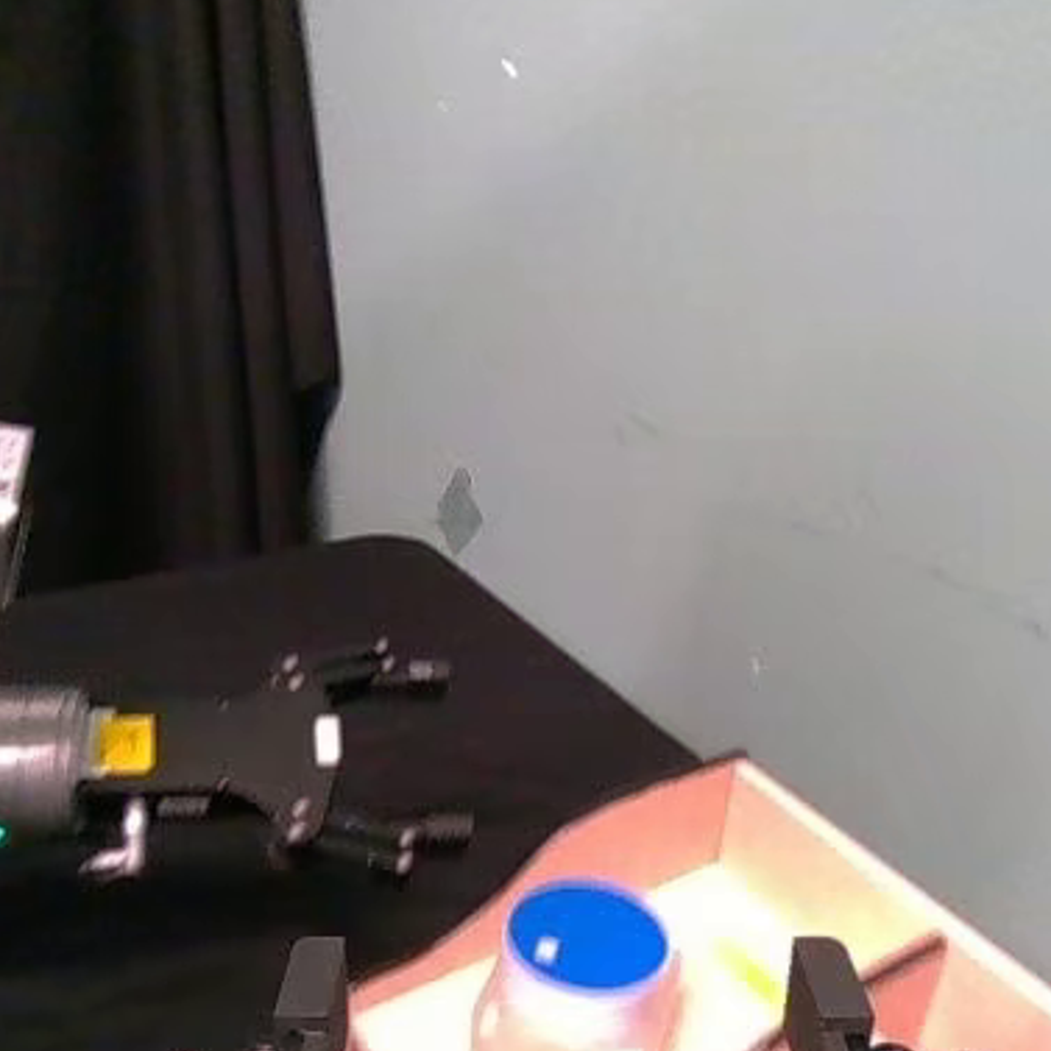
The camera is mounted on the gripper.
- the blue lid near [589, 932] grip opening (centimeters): 5
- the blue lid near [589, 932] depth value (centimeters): 35
